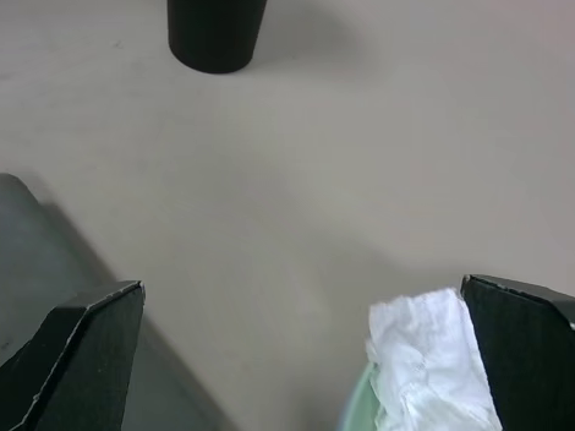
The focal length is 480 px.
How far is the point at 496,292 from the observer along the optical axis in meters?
0.087

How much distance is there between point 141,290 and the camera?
10.4cm

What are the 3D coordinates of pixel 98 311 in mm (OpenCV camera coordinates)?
(-29, 15, 70)

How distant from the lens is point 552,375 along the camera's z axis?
72 millimetres

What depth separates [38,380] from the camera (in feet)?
0.186

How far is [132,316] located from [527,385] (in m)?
0.070

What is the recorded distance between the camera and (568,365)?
0.225 ft

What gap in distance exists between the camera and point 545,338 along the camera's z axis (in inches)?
2.90

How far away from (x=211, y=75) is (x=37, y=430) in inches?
9.09

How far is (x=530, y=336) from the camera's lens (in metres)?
0.077

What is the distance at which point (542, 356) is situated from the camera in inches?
2.91

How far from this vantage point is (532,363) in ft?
0.250

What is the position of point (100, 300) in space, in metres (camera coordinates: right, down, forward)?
(-0.030, 0.014, 0.074)

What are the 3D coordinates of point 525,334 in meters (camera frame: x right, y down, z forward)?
(0.038, 0.019, 0.078)
